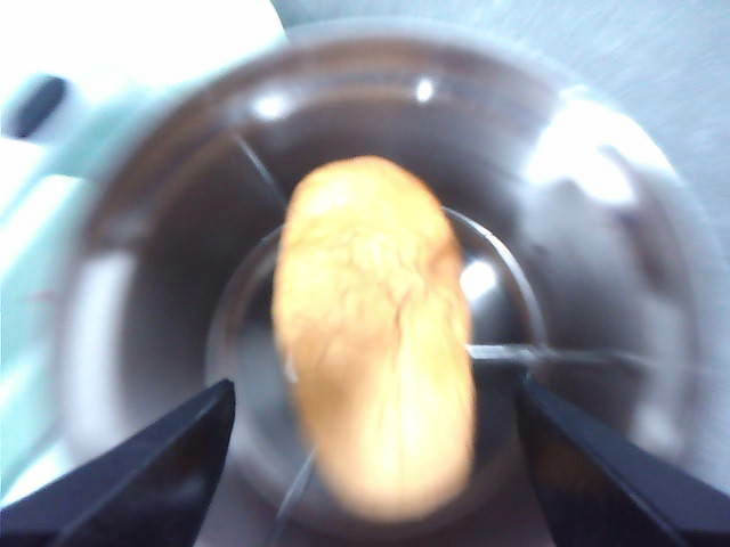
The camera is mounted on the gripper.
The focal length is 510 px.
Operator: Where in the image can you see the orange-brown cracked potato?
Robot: (375, 331)
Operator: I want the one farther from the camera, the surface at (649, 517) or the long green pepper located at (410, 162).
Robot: Not in the image.
